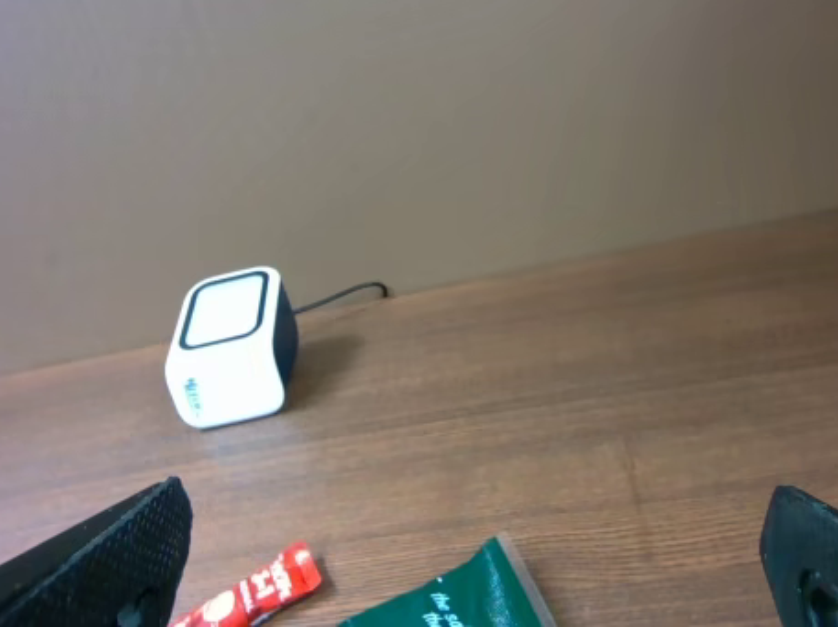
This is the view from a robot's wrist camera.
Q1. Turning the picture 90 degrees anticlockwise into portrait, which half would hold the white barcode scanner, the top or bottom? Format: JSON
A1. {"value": "bottom"}

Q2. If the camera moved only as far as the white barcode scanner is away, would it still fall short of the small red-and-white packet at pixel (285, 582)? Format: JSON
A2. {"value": "no"}

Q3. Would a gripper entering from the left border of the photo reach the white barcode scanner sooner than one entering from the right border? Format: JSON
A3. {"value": "yes"}

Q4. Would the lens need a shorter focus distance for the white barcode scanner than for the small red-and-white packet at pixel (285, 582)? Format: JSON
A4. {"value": "no"}

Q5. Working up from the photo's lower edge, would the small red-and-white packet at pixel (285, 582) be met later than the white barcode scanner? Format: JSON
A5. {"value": "no"}

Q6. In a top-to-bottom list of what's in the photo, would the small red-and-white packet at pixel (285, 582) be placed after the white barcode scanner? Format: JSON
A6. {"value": "yes"}

